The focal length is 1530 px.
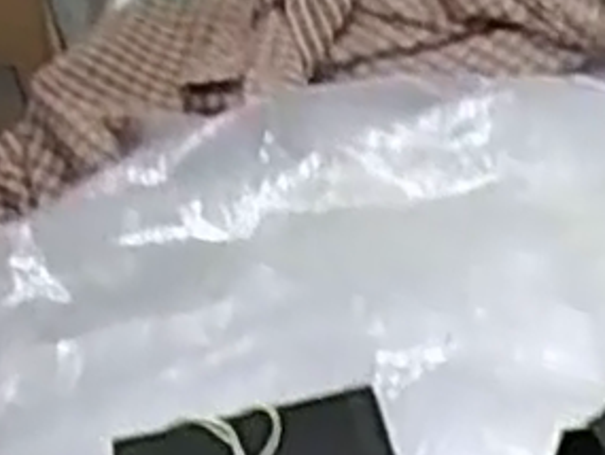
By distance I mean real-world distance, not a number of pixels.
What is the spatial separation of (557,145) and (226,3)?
0.282 meters

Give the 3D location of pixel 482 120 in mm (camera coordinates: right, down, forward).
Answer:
(65, -38, 546)

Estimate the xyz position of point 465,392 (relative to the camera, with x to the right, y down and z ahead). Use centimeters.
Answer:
(6.6, 6.6, 61.8)

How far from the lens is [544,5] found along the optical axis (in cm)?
72.2

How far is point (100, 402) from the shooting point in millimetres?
623

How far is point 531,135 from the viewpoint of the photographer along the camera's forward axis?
55.0 cm

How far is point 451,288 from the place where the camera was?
0.628 m

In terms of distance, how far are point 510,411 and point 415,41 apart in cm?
22.2

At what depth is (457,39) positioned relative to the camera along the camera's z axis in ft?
2.460

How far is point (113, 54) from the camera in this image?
750mm

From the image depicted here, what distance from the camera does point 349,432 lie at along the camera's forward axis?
0.595m

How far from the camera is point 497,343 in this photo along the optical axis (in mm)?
626

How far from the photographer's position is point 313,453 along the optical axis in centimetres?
58.6

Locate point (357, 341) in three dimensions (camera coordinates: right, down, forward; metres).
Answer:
(0.023, 0.046, 0.625)
